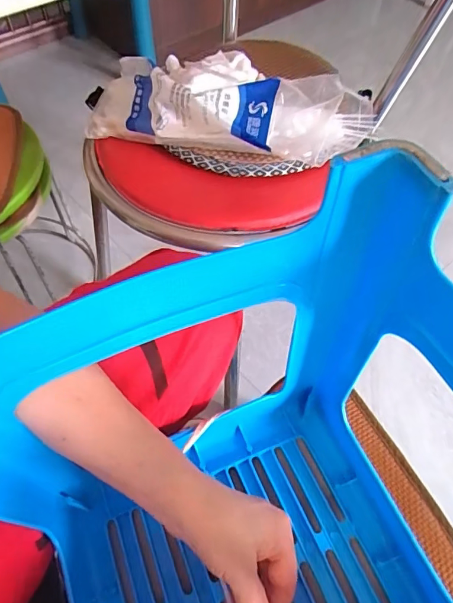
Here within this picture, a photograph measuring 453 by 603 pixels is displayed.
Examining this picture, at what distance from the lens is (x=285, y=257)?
0.923ft

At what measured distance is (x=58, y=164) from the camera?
1.191 meters

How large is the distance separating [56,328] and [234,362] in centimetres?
58.9

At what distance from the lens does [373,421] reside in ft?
1.590

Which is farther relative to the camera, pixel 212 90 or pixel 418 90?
pixel 418 90

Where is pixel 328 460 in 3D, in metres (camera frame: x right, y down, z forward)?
(0.102, 0.159, 0.444)

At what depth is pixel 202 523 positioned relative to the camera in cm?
29.6

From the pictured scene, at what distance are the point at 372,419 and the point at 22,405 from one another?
0.361 meters

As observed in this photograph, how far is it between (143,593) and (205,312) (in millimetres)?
271

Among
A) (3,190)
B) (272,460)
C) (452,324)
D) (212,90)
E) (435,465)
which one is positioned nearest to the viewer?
(452,324)

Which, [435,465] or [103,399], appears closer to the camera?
[103,399]

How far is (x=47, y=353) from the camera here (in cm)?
26.2

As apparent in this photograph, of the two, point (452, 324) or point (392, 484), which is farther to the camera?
point (392, 484)

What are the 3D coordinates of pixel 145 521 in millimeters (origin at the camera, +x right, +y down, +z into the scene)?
(-78, 211, 412)

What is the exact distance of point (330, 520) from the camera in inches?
16.30

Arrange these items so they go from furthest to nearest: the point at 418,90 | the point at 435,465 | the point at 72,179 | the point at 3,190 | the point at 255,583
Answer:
the point at 418,90
the point at 72,179
the point at 435,465
the point at 3,190
the point at 255,583

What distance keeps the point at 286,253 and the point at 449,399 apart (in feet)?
2.119

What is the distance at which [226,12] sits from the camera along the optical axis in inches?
31.59

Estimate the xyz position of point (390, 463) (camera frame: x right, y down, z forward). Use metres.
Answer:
(0.172, 0.171, 0.470)

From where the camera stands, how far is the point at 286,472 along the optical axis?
441 millimetres

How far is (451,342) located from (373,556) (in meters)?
0.259

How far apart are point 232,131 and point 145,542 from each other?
1.433ft

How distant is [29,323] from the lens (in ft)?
0.789
